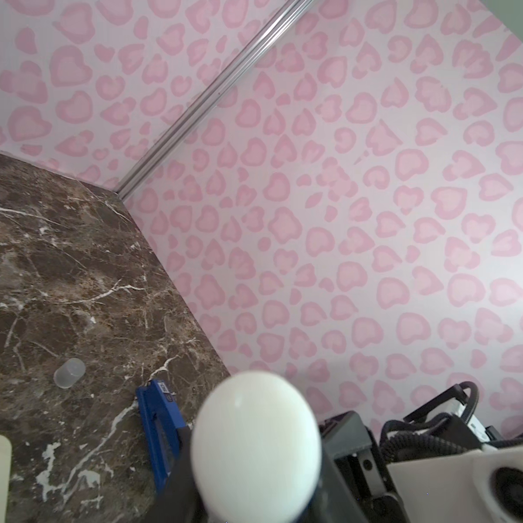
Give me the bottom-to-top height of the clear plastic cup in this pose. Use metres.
0.025 m
